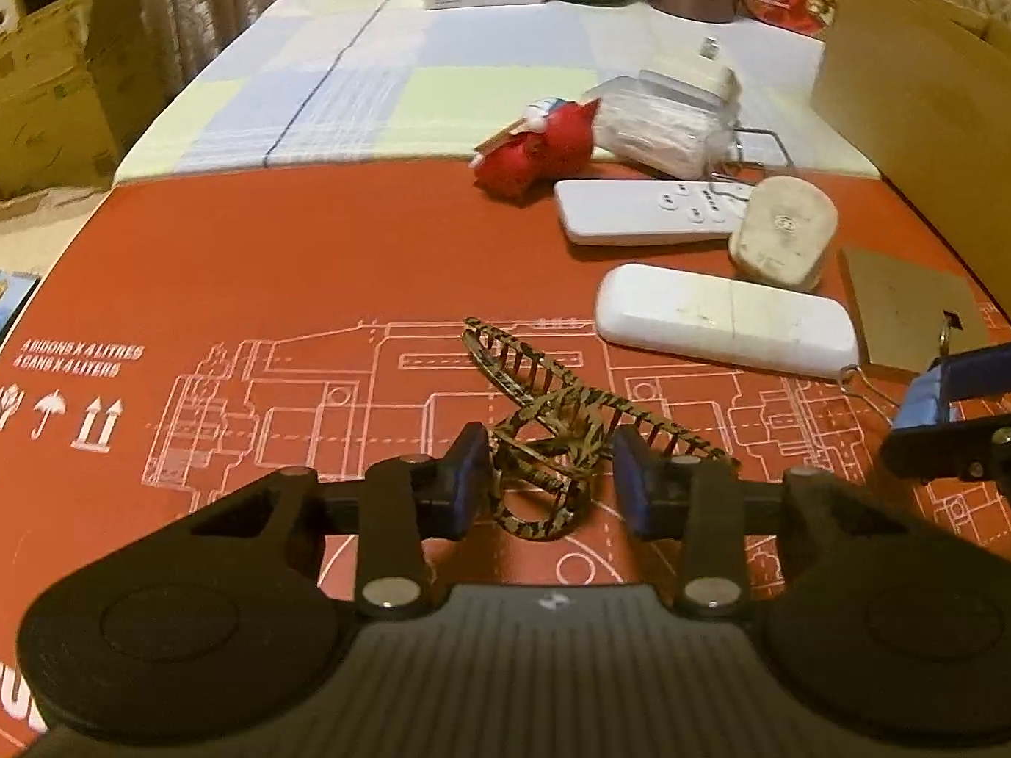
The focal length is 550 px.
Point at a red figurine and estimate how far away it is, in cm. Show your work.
Position in the image: (549, 145)
Edge pixels: (473, 171), (592, 124)
Size in the image = √((592 − 473)² + (171 − 124)²) = 128 px
Real size ≈ 6.7 cm
Distance from the camera = focal length × real size ÷ size in the image = 550 × 6.7 ÷ 128 = 28.8 cm
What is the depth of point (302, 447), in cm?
17.3
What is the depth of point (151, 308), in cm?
21.1
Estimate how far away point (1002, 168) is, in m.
0.226
